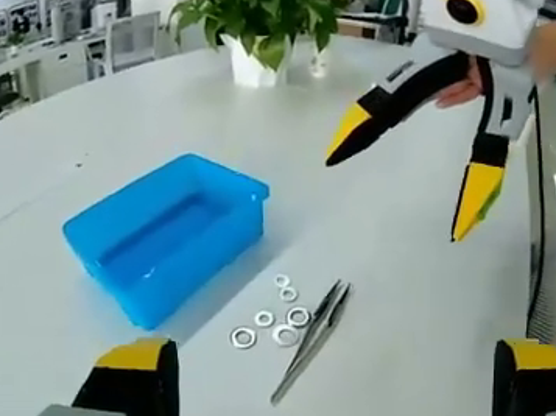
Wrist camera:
### Given 0.4 m, is the container located at x=164, y=232 nearer the camera than that?
Yes.

### Which is at less depth: the point at x=139, y=111 or the point at x=486, y=402?
The point at x=486, y=402 is closer to the camera.

### ok so the point at x=235, y=327 and the point at x=237, y=52, which one is further away from the camera in this shot
Probably the point at x=237, y=52.

### Find the distance between the point at x=281, y=346 and the camera.
0.226 m, roughly.

### quick check: the point at x=198, y=343 or the point at x=260, y=136 closer to cam?
The point at x=198, y=343 is in front.

